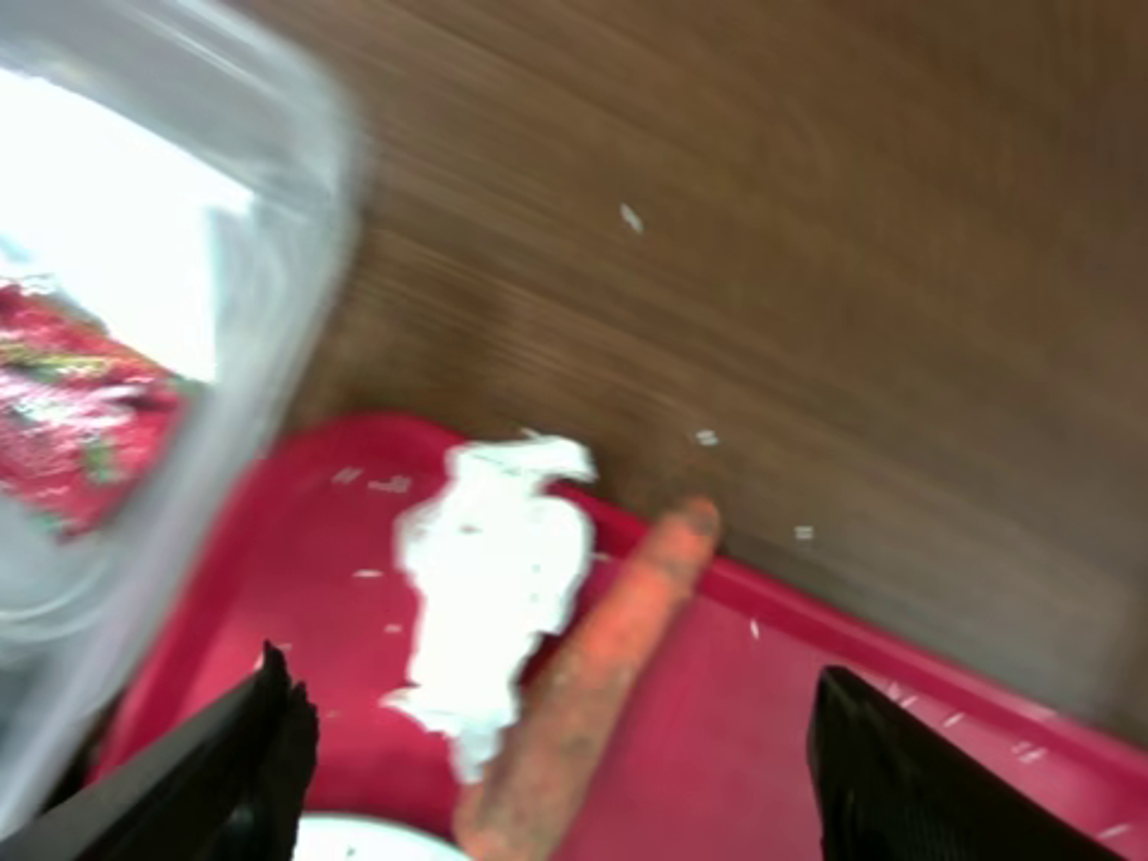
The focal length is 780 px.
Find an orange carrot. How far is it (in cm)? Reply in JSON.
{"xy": [515, 814], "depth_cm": 22.6}
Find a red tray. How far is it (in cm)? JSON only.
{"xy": [699, 790], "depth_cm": 27.1}
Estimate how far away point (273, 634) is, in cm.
24.4
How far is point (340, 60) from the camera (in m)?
0.248
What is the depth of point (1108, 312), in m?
0.302
